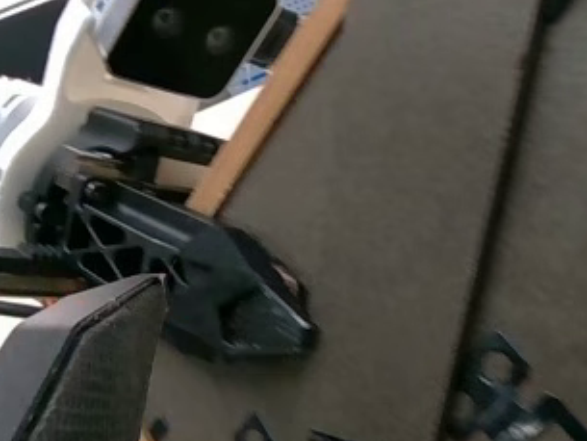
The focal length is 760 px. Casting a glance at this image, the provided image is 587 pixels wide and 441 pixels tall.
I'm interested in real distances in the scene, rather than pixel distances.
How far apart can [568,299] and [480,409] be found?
0.083 feet

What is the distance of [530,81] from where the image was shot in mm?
134

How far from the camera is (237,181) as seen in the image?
0.589ft

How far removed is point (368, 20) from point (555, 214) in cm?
6.1

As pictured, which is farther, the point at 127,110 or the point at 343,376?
the point at 127,110

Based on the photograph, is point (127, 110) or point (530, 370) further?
point (127, 110)

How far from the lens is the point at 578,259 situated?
0.12 metres

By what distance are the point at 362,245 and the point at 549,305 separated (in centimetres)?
4.1

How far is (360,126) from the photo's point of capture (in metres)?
0.16

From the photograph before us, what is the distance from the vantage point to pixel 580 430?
12.0 centimetres

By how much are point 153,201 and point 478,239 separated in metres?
0.08

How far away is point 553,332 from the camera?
12.5 centimetres

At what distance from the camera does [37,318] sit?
81 millimetres

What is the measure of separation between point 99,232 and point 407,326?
0.08 metres

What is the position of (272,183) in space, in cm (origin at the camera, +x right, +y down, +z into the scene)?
(-0.5, -0.8, 17.2)

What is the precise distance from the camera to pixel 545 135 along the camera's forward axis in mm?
131

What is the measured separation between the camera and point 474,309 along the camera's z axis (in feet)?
0.44

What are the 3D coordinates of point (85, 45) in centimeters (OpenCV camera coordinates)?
(-5.5, -4.7, 20.6)

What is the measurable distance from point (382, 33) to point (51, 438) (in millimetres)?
115

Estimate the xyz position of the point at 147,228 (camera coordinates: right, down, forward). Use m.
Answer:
(-0.034, 0.002, 0.178)

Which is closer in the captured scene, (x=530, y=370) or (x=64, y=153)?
(x=530, y=370)
